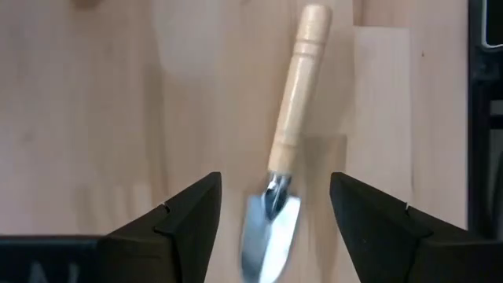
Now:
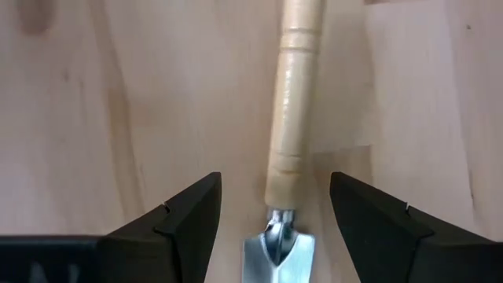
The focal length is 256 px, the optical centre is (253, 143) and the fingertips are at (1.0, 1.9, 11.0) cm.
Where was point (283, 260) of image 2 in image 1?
[275, 219]
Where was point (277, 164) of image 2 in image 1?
[280, 142]
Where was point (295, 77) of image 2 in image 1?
[302, 76]
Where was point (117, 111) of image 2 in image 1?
[153, 86]
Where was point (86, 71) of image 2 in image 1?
[128, 48]
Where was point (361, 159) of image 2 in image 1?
[339, 145]
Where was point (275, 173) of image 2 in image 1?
[278, 148]
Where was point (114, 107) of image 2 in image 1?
[150, 82]
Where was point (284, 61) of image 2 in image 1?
[295, 63]
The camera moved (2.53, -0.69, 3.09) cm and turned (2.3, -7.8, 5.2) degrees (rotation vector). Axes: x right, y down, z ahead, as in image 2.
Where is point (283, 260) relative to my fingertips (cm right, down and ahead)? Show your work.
In image 1: (275, 219)
Lens distortion: small
Corrected for the turn = (275, 219) rotated by (-2.3, 7.8, -5.2) degrees = (319, 228)
Shift in x = 319 - 283 = 36 px
Pixels from centre = 319 - 253 = 66 px
Depth = (focal length · move right - pixels from centre · move ahead) / shift = (256 · 2.53 - 66 · 3.09) / 36 = (647.68 - 203.94) / 36 = 443.74 / 36 = 12.3 cm
Right of the camera = (x - centre x) · depth / focal length = (283 - 253) · 12.3 / 256 = 1.4 cm
Down from the camera = (y - centre y) · depth / focal length = (260 - 143) · 12.3 / 256 = 5.6 cm
Offset = (right, down, depth) - fingertips = (1.4, 5.6, 12.3) - (1.0, 1.9, 11.0) = (0.4, 3.7, 1.3) cm
Would closing now pinch that exact spot? no
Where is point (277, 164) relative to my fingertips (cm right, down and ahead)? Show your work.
In image 1: (280, 142)
Lens distortion: small
Corrected for the turn = (280, 142) rotated by (-2.3, 7.8, -5.2) degrees = (316, 148)
Shift in x = 316 - 277 = 39 px
Pixels from centre = 316 - 253 = 63 px
Depth = (focal length · move right - pixels from centre · move ahead) / shift = (256 · 2.53 - 63 · 3.09) / 39 = (647.68 - 194.67) / 39 = 453.01 / 39 = 11.6 cm
Right of the camera = (x - centre x) · depth / focal length = (277 - 253) · 11.6 / 256 = 1.1 cm
Down from the camera = (y - centre y) · depth / focal length = (164 - 143) · 11.6 / 256 = 1.0 cm
Offset = (right, down, depth) - fingertips = (1.1, 1.0, 11.6) - (1.0, 1.9, 11.0) = (0.1, -0.9, 0.6) cm
Would closing now pinch that exact spot? maybe
